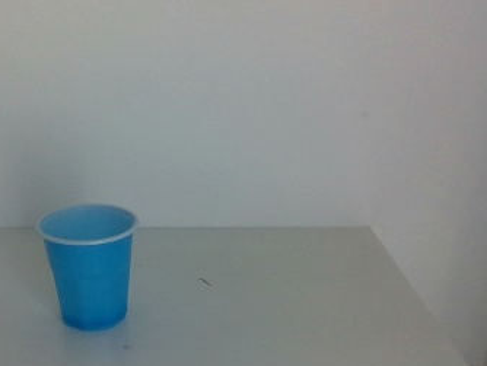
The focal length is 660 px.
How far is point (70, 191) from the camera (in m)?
0.655
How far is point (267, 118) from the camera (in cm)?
62.0
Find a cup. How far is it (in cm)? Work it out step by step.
Pixel: (92, 274)
Edge pixels: (87, 204), (87, 330)
Apparent size = 330 - 204 = 126 px
True size ≈ 9.5 cm
Distance from the camera = focal length · true size / apparent size = 660 · 9.5 / 126 = 49.8 cm
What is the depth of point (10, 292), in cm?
53.7
